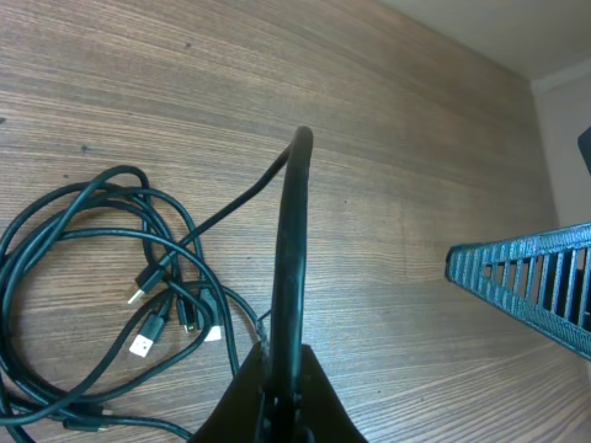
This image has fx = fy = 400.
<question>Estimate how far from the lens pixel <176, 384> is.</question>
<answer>About 30.0 cm.</answer>
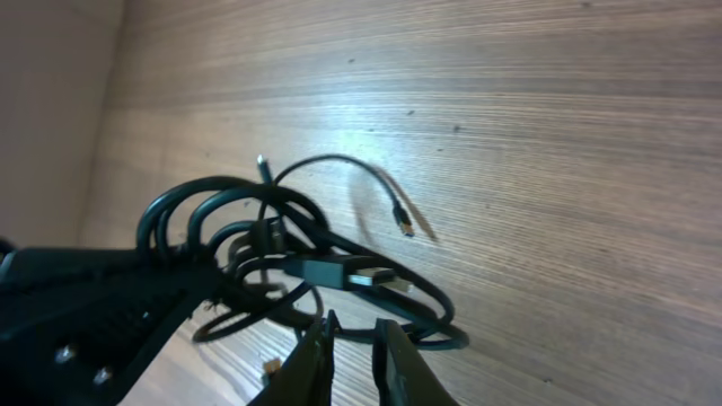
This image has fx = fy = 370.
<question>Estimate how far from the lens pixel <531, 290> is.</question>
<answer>About 30.3 cm.</answer>
